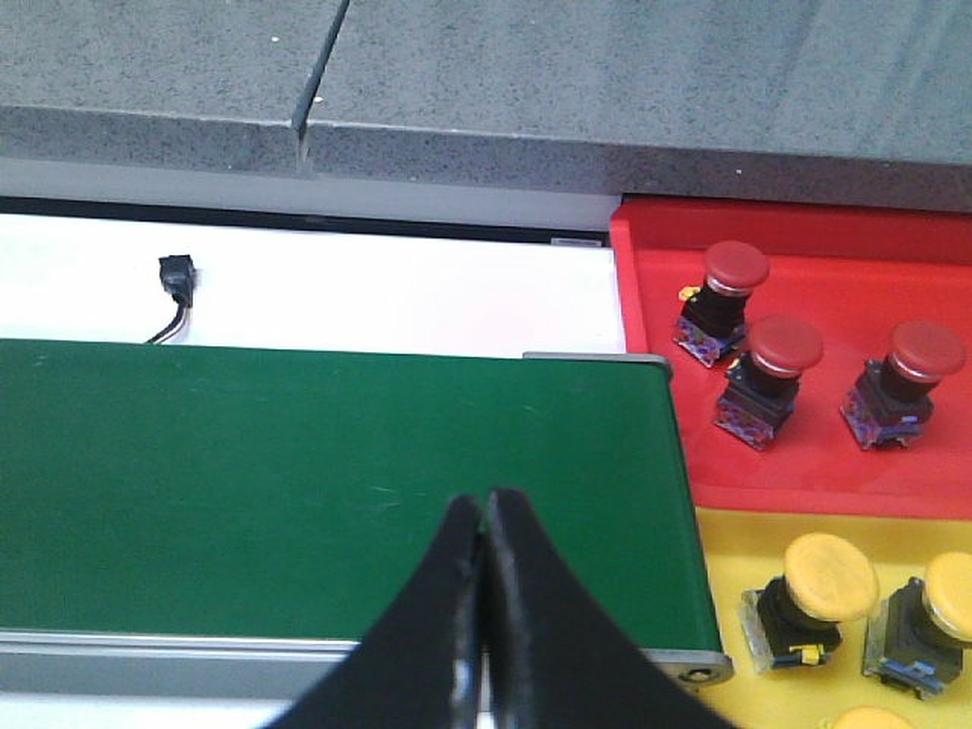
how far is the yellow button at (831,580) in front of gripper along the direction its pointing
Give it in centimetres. I'd say 15.6 centimetres.
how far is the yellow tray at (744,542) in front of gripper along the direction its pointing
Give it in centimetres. I'd say 23.2 centimetres.
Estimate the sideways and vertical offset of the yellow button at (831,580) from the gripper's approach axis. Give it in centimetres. You'd move 13.7 centimetres right and 12.5 centimetres down.
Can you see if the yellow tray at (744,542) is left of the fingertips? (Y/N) N
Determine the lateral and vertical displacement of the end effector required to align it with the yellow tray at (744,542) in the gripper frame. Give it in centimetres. It's 13.1 centimetres right and 16.0 centimetres down in the gripper's frame.
